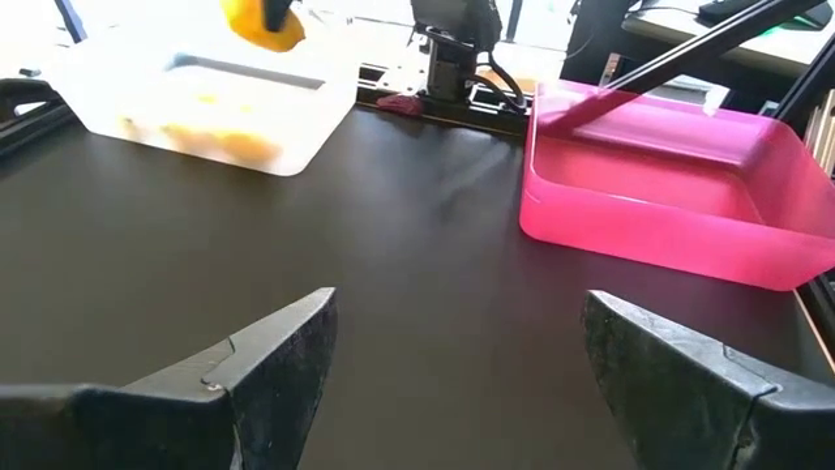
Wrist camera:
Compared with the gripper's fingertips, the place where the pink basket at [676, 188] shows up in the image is higher.
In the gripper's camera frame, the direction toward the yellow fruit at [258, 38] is up.
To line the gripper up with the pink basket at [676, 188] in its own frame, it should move 254 mm to the right and 44 mm down.
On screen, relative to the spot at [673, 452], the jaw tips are higher.
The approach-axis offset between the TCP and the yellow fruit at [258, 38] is 267 mm.
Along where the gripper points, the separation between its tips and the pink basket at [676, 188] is 334 mm.
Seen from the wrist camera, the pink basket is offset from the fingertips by 254 mm to the right.
